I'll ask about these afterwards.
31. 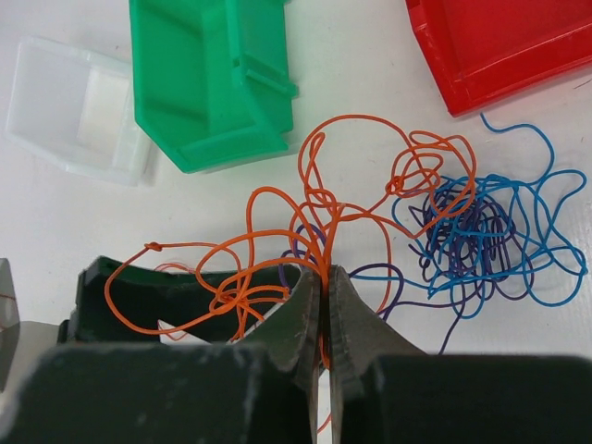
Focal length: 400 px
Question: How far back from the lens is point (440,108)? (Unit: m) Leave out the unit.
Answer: 0.291

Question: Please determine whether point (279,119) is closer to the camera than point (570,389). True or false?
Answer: False

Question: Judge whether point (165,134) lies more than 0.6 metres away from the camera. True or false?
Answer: False

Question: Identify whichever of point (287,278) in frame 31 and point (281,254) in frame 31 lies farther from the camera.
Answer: point (281,254) in frame 31

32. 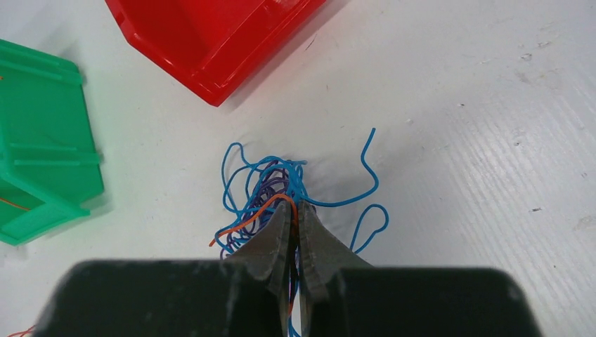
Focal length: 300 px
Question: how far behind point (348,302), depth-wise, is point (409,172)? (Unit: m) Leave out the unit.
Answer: 0.162

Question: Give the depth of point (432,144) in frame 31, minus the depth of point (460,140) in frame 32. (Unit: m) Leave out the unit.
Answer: 0.111

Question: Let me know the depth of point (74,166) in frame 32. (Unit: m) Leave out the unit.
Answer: 0.282

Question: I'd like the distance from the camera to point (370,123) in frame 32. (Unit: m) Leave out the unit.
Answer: 0.203

